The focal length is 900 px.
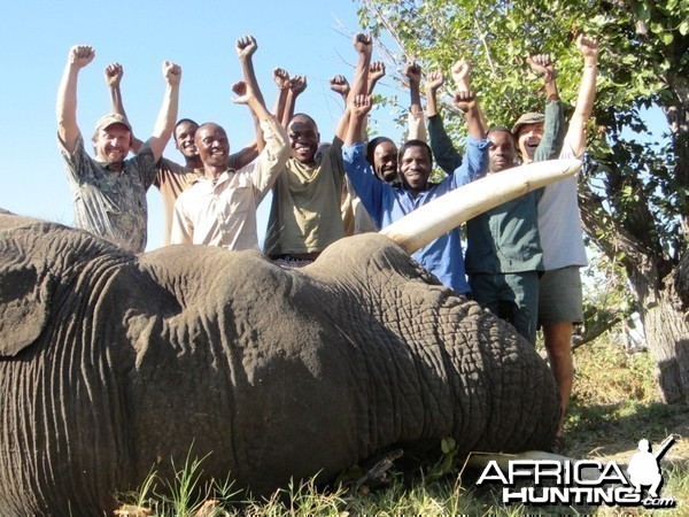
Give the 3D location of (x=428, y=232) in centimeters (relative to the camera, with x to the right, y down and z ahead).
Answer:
(46, -14, 493)

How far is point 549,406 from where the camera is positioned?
15.3ft

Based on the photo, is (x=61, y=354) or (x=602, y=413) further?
(x=602, y=413)

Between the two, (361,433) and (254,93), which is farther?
(254,93)

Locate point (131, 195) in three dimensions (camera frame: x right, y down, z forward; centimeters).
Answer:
(-144, -42, 607)

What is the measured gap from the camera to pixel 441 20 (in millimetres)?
10938

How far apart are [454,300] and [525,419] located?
0.70m

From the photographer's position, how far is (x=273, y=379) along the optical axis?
3754 mm

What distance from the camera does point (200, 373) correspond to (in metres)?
3.71

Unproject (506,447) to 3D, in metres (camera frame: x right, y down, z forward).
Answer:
(0.82, 0.95, 4.55)

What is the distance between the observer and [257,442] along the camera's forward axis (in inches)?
148

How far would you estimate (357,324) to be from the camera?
4.25 m

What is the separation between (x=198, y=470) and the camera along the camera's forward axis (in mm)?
3707

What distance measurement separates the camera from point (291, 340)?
12.6 ft

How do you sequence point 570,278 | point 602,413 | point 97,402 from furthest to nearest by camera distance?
point 602,413, point 570,278, point 97,402

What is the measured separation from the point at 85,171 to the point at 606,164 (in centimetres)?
524

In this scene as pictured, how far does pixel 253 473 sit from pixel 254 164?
2794 mm

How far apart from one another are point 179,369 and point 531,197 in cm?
318

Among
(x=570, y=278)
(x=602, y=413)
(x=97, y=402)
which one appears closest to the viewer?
(x=97, y=402)

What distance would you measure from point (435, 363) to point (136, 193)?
2739 millimetres

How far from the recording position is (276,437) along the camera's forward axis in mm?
3766

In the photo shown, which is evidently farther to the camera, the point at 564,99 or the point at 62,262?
the point at 564,99

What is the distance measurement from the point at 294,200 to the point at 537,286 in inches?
72.2
